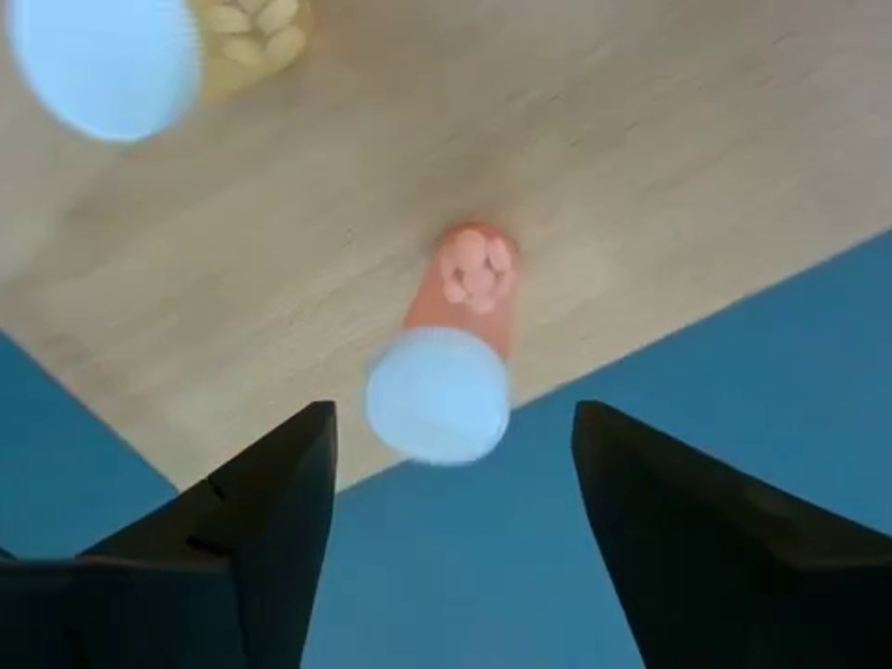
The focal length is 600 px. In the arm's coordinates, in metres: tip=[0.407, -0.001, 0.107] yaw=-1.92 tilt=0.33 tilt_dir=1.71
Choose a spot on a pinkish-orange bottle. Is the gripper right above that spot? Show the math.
Pinkish-orange bottle: pixel (450, 354)
Where the gripper would land: (473, 431)
Offset right in the picture ~ -0.005 m
Offset up in the picture ~ 0.014 m
Picture right, in the arm's axes = (cos(yaw), sin(yaw)) = (cos(-1.92), sin(-1.92)) = (-0.342, -0.940)
Picture up, in the arm's axes = (-sin(yaw), cos(yaw)) = (0.940, -0.342)
Move = offset right * picture right + offset up * picture up = -0.005 * (-0.342, -0.940) + 0.014 * (0.940, -0.342) = (0.015, 0.000) m
New position = tip + move = (0.407, -0.001) + (0.015, 0.000) = (0.422, -0.001) m
Length of the move = sqrt(0.015**2 + 0.000**2) = 0.015 m
Lined up (within 0.02 m)? 0.015 < 0.02, so yes
